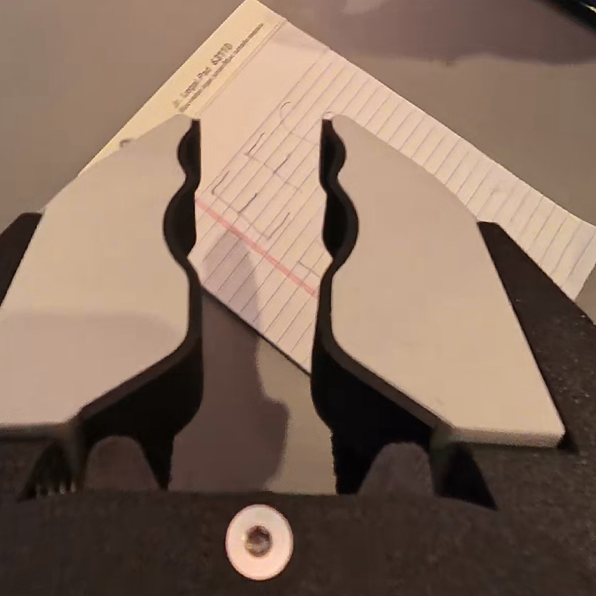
What's the 3D distance the spot at pixel (314, 180) to the spot at pixel (423, 426)? ~7.4 inches
What's the 3D distance the spot at pixel (180, 303) to the spot at pixel (63, 478)? ~1.0 inches
What's the 3D distance the spot at pixel (241, 55) to the spot at pixel (136, 40)? ~2.1 inches
what's the gap in depth from the spot at pixel (383, 345) to the spot at pixel (241, 55) ~6.7 inches
Tell me the distance from the viewpoint to the spot at pixel (423, 426). ~2.8 inches
The spot at pixel (180, 303) closer than the spot at pixel (136, 40)? Yes
